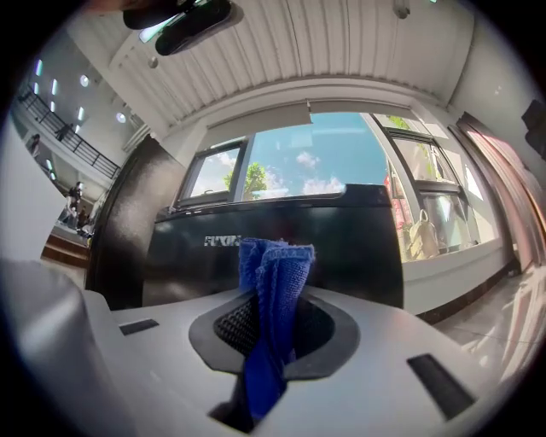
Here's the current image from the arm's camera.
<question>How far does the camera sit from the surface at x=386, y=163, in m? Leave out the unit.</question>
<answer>1.163</answer>
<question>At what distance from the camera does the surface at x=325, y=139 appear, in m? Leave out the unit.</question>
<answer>1.459</answer>
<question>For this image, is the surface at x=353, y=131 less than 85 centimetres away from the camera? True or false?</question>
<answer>False.</answer>
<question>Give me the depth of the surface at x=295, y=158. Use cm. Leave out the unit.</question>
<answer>141.8</answer>
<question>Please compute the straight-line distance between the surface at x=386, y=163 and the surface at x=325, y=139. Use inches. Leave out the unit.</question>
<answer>31.9</answer>
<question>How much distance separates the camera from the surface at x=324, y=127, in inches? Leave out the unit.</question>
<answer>61.1</answer>
